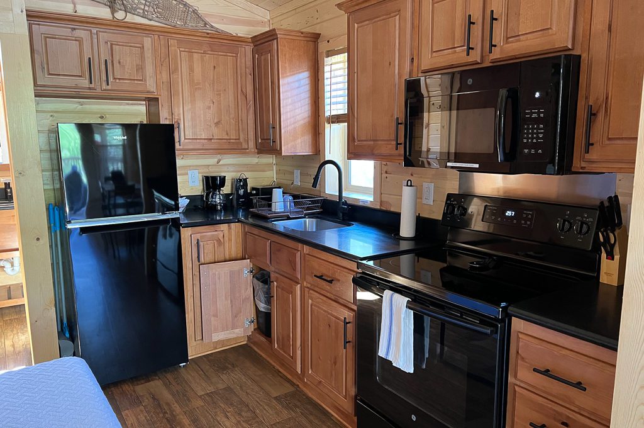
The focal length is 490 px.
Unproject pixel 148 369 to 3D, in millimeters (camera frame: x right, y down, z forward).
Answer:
(-1095, 979, 3078)

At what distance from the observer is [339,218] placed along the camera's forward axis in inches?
124

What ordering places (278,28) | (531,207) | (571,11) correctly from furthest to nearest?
(278,28)
(531,207)
(571,11)

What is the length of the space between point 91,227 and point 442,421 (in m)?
2.18

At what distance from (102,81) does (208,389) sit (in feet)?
6.58

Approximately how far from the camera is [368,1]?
95.7 inches

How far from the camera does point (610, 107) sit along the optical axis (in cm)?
155

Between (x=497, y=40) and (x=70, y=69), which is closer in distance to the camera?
(x=497, y=40)

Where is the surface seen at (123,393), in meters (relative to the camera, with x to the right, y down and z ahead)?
(-1.18, 1.07, 2.90)

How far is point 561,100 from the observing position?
5.36 ft

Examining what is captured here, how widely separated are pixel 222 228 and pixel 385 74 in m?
1.50

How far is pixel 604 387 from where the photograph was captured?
1.33 meters

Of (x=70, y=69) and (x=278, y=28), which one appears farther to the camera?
(x=278, y=28)

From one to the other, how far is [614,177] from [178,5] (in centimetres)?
298

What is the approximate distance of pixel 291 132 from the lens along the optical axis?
335cm

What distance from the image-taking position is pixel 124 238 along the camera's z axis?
2898mm

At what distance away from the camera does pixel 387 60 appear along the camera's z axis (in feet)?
7.78

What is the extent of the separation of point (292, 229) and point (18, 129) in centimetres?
149

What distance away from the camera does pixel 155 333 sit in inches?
121

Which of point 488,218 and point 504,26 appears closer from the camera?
point 504,26

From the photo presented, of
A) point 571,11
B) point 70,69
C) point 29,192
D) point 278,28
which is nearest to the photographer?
point 571,11

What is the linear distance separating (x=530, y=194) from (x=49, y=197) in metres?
2.87

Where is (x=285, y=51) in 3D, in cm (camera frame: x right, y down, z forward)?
(-25, -108, 326)
